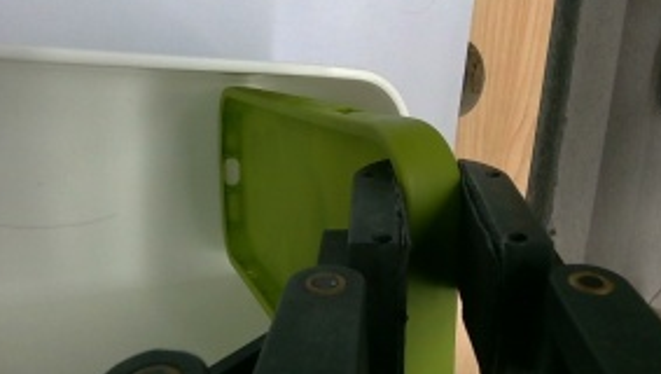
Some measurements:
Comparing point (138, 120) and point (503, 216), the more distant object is point (138, 120).
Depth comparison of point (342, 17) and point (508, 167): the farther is point (508, 167).
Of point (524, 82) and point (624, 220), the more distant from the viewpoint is point (624, 220).
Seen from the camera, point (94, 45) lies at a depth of 7.7 inches.
